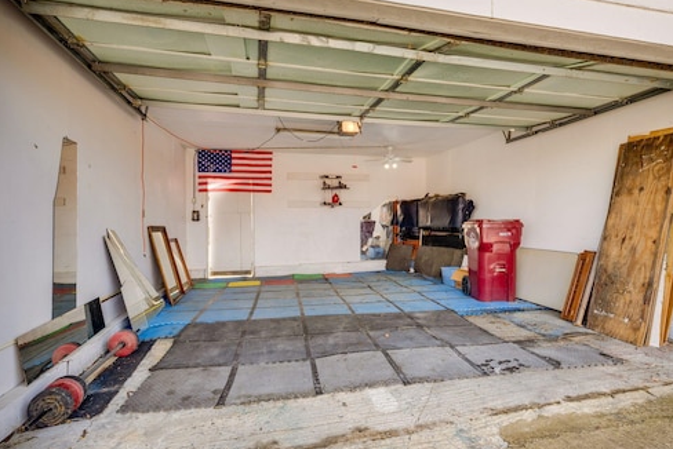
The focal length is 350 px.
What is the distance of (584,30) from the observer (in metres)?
2.17

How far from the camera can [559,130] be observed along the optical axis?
201 inches

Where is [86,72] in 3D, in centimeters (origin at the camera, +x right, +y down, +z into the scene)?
(-249, -153, 364)

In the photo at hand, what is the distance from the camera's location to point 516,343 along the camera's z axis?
357 centimetres

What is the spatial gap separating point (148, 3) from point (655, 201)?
499cm

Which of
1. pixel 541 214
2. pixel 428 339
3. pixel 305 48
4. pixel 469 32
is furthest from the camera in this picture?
pixel 541 214

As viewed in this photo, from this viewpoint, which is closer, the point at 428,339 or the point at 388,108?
the point at 428,339

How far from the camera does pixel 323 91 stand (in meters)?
3.66

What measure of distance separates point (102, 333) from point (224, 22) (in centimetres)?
323

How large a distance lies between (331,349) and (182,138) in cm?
585

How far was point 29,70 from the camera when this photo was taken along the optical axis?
2727 millimetres

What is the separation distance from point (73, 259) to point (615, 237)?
576 cm

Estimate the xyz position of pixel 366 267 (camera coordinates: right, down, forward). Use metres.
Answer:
(0.83, 1.16, 9.20)

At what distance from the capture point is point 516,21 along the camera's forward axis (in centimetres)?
209

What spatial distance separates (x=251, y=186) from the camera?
28.4ft

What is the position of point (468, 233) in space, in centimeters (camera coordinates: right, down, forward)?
(222, 15, 564)

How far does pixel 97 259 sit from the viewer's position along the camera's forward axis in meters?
3.78

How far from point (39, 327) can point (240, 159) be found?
244 inches

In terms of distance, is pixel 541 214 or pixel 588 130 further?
pixel 541 214

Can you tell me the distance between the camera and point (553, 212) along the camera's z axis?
5.18 meters

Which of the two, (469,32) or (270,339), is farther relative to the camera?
(270,339)

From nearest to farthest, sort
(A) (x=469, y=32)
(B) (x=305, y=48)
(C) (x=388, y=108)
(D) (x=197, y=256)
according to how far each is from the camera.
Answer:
(A) (x=469, y=32), (B) (x=305, y=48), (C) (x=388, y=108), (D) (x=197, y=256)

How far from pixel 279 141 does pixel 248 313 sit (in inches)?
157
